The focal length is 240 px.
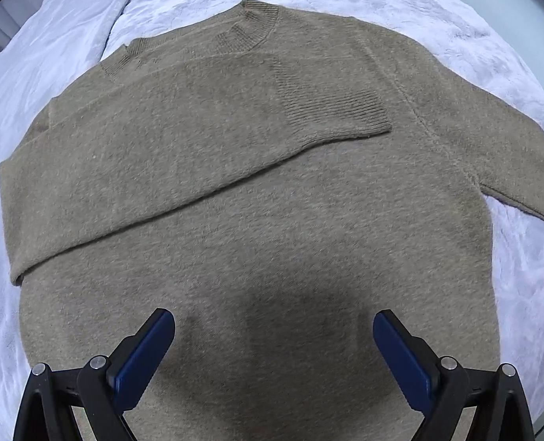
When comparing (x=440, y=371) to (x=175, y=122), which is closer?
(x=440, y=371)

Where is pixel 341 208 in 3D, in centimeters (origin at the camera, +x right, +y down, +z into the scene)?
(4.6, -0.9, 15.8)

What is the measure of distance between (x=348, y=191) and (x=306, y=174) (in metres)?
0.03

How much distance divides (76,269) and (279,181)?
0.17 metres

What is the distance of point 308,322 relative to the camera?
14.1 cm

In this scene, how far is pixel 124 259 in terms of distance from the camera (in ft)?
0.49

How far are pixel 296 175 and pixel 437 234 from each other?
113 millimetres

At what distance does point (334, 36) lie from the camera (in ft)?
0.60

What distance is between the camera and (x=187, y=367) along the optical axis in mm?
134

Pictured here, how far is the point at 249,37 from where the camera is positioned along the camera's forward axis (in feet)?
0.60

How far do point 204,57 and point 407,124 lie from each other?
0.18m

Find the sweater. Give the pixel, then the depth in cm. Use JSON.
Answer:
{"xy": [255, 217], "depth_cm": 15.6}

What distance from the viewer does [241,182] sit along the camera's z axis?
161mm

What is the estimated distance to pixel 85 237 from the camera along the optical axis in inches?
5.98

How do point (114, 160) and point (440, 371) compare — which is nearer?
point (440, 371)

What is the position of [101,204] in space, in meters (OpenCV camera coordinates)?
(-0.134, -0.015, 0.158)

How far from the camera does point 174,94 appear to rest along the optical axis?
0.18 meters

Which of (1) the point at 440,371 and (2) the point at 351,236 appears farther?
(2) the point at 351,236
